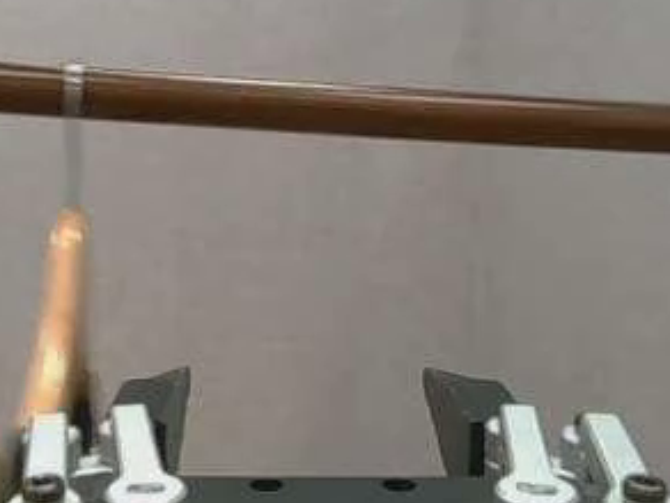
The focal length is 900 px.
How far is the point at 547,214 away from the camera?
207.5 centimetres

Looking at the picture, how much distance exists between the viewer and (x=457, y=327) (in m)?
2.271

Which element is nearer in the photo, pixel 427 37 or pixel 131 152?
pixel 131 152

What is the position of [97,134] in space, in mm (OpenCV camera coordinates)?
(-528, -261, 1956)

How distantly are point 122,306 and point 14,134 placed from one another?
442mm

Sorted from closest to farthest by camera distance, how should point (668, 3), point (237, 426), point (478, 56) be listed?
point (668, 3), point (237, 426), point (478, 56)

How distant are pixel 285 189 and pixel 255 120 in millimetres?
1730

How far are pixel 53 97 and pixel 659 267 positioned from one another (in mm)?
1568

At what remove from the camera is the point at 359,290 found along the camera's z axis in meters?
2.180

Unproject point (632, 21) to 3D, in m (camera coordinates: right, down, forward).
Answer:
(0.607, -0.472, 1.857)

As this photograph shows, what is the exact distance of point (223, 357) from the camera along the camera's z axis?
2047mm

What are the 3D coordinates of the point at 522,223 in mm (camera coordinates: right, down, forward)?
(437, -67, 2151)

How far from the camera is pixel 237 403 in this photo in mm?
2052

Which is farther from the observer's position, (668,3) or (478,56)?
(478,56)

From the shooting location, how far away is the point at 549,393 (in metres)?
2.023

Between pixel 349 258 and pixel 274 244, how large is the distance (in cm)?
19.4

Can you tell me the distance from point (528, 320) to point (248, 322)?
641mm

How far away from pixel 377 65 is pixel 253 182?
0.437m

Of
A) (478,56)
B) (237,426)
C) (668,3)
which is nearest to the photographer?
(668,3)

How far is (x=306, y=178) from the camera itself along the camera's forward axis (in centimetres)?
214.1

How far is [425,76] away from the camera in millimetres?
2044

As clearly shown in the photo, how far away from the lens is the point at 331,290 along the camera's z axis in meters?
2.154

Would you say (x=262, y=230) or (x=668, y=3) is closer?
(x=668, y=3)
